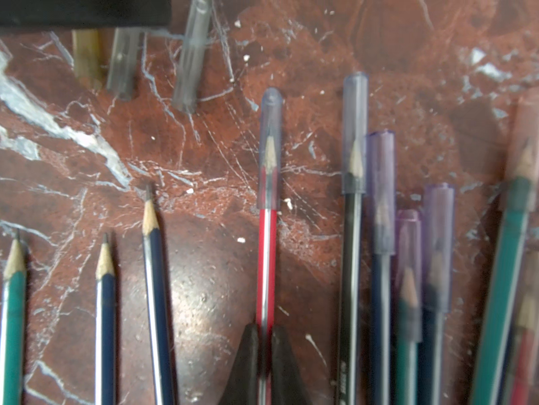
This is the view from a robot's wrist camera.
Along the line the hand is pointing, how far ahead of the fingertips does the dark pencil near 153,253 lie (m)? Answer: I'd say 0.015 m.
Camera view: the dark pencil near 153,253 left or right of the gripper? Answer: Left!
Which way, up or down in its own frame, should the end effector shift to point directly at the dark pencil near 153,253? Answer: Move the gripper up.
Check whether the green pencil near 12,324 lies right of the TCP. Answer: No.
